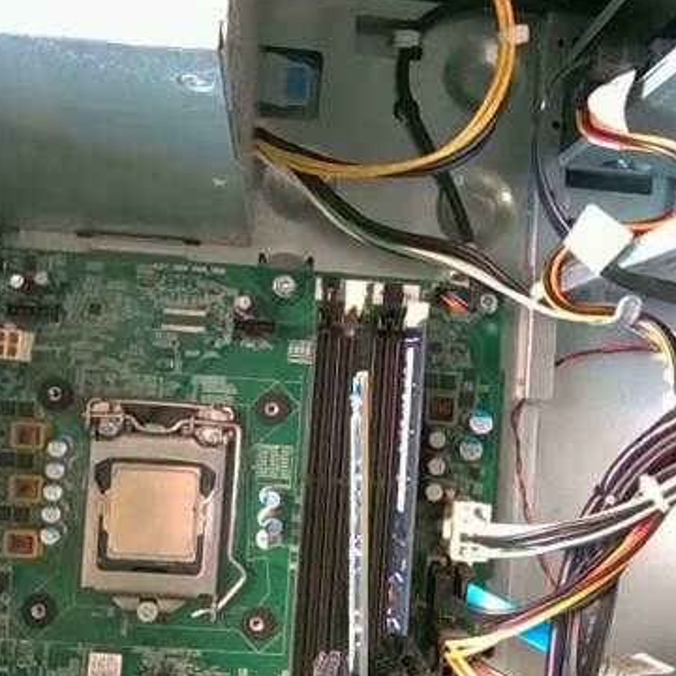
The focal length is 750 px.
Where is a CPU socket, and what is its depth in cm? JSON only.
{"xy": [164, 459], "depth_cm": 25.5}
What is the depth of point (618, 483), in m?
0.223
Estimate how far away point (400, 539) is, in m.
0.238
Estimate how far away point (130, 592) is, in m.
0.254
